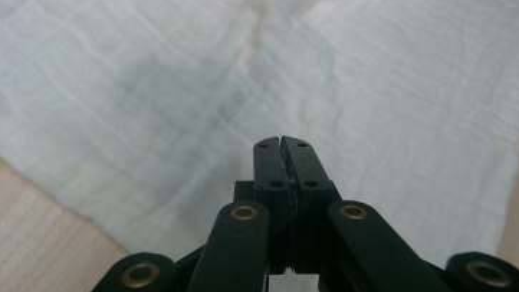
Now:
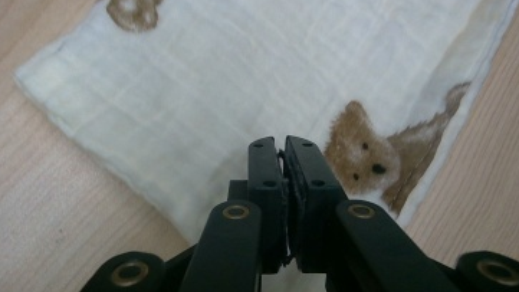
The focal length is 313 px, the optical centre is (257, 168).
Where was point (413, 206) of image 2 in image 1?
hidden
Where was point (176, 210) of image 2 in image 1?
out of view
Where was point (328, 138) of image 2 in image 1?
hidden
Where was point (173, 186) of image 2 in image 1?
hidden
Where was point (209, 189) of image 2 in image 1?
hidden
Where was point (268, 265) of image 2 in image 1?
on the gripper
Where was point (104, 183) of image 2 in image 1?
hidden
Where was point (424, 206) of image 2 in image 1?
hidden
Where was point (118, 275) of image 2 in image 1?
on the gripper
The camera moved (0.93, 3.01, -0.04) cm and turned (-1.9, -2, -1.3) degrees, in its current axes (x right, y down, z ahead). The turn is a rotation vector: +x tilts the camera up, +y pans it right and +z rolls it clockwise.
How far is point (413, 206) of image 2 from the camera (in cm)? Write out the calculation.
In image 1: hidden, so can't triangulate
Depth by eye ~ 12.3 cm
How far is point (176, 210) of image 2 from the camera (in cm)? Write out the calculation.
In image 1: out of view, so can't triangulate
Depth by eye ~ 11.1 cm
